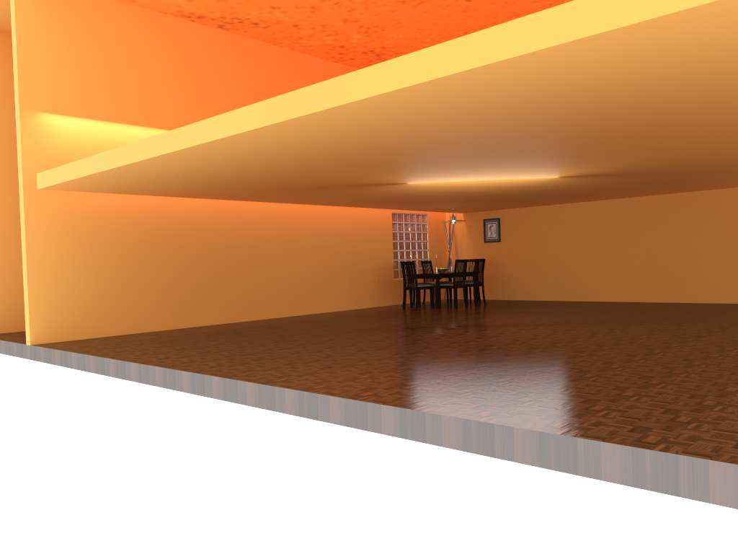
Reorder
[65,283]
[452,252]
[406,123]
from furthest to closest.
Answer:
[452,252], [65,283], [406,123]

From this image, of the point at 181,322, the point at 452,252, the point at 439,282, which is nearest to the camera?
the point at 181,322

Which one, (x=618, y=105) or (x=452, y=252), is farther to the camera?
(x=452, y=252)

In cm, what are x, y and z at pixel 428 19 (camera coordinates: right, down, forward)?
(84, -363, 899)

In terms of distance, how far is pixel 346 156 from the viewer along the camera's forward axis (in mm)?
5505

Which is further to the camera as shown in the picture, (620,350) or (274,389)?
(620,350)

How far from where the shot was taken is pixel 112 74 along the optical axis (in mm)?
7957

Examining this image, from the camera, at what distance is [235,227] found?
9.27 m

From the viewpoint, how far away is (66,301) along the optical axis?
7524 mm

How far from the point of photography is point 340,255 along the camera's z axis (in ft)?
35.5

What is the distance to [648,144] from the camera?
5.42m

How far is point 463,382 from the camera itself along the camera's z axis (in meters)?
4.13

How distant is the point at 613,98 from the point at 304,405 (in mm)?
2642

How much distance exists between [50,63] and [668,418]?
24.4ft

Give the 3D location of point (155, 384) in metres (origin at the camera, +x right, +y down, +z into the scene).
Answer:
(-1.78, 0.90, 5.32)

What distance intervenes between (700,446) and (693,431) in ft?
0.78

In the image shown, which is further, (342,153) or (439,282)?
(439,282)

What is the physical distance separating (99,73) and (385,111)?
5.42 m

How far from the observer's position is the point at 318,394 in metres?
3.93

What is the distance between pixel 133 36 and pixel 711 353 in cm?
747

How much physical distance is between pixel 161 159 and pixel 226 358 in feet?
5.85

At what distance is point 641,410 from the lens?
324cm

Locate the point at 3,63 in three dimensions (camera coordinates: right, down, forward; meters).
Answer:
(-5.08, -2.98, 8.90)
